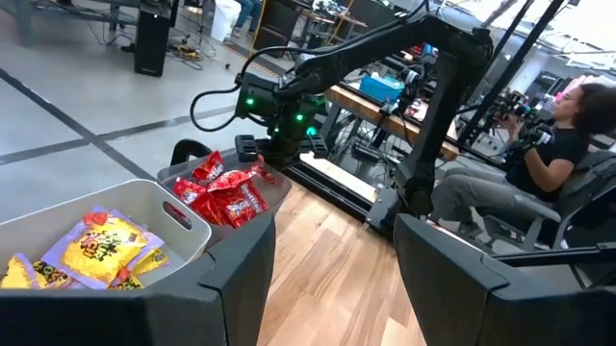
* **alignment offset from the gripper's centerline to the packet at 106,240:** left 0.24 metres, then down 0.14 metres
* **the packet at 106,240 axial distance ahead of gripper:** 0.21 metres
